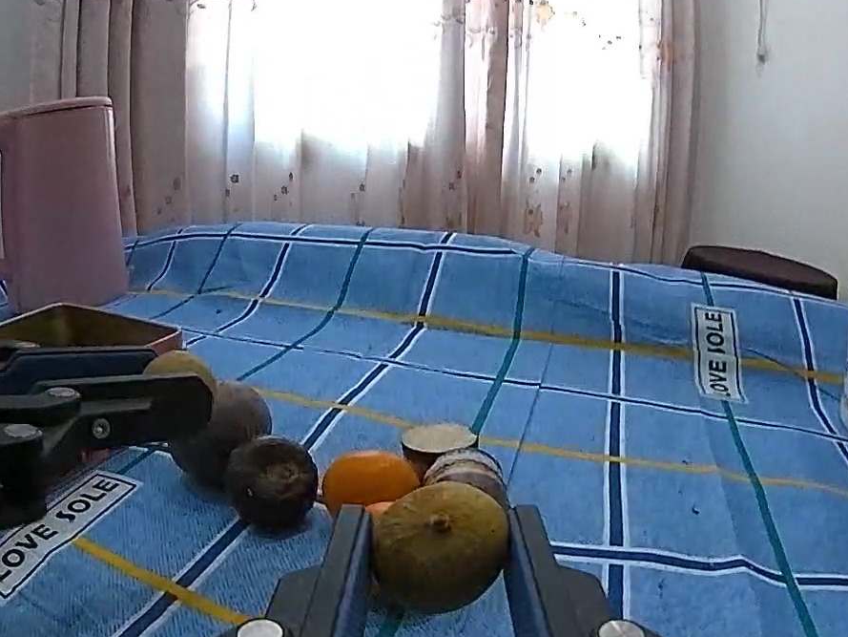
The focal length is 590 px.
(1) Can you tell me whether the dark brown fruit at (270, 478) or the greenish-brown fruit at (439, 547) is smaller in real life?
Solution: the greenish-brown fruit
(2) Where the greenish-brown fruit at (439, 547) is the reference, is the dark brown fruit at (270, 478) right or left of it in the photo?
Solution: left
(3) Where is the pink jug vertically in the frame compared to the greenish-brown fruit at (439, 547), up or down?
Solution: up
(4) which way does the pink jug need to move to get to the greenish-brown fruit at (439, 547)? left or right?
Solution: right
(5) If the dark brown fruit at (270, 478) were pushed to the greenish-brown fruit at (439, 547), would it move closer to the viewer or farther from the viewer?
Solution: closer
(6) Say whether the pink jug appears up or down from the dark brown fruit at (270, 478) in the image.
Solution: up
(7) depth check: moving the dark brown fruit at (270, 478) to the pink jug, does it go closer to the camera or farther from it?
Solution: farther
